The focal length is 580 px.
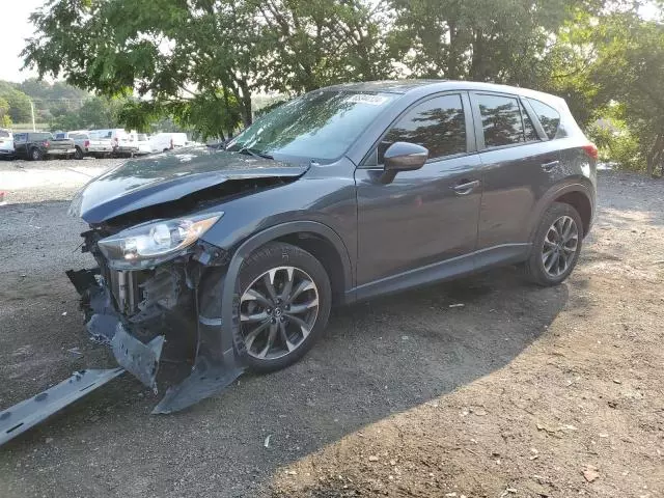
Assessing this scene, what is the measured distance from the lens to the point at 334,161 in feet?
12.2

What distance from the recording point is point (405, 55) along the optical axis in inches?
532

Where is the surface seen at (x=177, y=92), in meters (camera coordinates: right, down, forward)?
(-3.48, -3.52, 13.00)

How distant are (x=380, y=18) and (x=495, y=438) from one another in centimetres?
1162

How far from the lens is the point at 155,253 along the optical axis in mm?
3025

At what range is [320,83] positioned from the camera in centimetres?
1255

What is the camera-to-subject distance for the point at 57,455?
108 inches

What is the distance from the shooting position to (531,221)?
4.79 metres

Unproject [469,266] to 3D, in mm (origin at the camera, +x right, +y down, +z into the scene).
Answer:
(1054, 131, 4418)

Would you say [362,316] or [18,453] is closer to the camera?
[18,453]

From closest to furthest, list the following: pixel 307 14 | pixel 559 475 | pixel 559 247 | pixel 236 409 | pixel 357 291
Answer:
pixel 559 475
pixel 236 409
pixel 357 291
pixel 559 247
pixel 307 14

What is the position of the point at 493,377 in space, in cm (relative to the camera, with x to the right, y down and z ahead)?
(101, 80, 362)

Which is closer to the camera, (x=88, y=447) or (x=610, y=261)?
(x=88, y=447)

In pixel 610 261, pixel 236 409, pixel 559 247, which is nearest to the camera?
pixel 236 409

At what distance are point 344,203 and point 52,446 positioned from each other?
2.07m

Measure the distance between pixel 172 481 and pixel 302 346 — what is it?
1245 mm

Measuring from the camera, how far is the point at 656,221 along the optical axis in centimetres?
875

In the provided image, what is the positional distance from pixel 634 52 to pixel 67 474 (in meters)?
16.8

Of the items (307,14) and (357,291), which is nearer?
(357,291)

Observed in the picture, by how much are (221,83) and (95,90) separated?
3425mm

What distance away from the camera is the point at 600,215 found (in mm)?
9203

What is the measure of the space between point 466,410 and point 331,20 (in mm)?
10569

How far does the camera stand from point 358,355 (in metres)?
3.86
